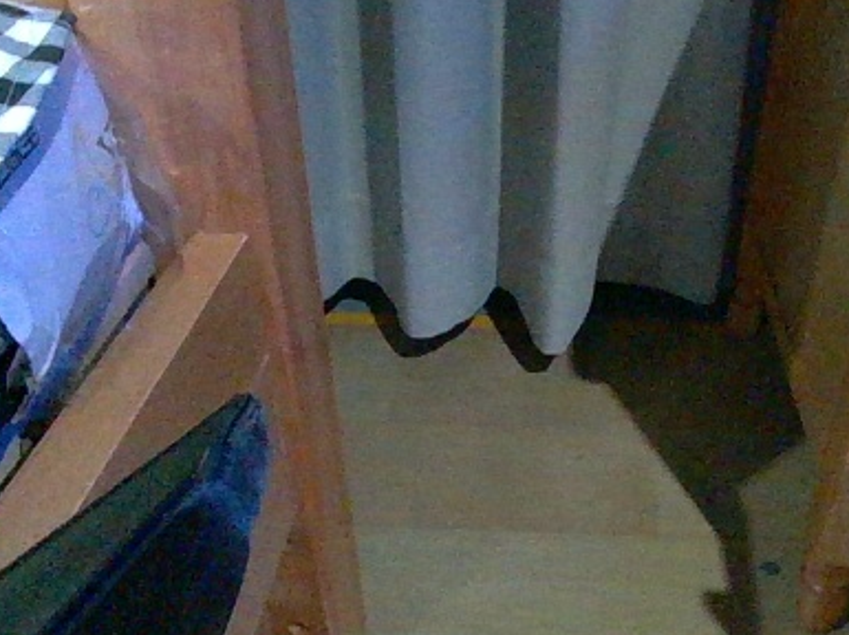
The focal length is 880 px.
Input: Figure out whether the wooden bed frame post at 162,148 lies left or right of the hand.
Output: left
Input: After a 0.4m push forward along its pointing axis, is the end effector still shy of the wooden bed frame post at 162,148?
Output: No.
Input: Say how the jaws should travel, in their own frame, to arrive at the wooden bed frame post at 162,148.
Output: 0.151m left, 0.065m down and 0.233m forward.
